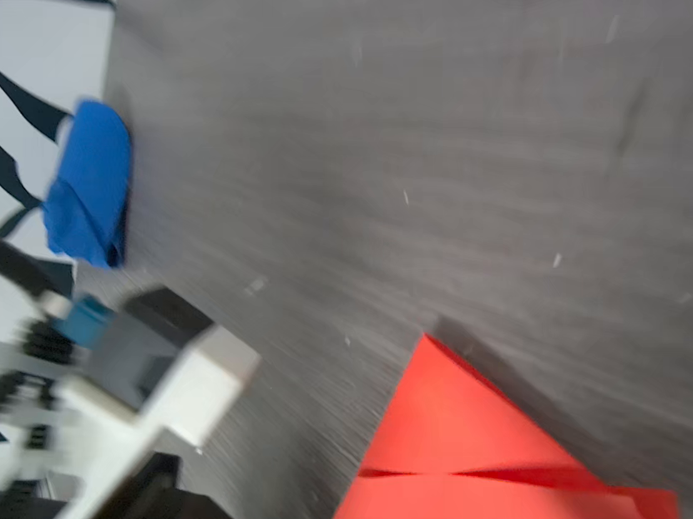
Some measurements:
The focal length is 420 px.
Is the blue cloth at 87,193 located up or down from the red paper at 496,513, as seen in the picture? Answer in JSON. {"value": "up"}
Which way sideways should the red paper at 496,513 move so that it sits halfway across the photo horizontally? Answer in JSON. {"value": "left"}
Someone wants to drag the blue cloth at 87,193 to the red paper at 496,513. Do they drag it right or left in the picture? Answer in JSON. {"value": "right"}
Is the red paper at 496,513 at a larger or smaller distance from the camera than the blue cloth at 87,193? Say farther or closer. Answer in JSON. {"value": "closer"}
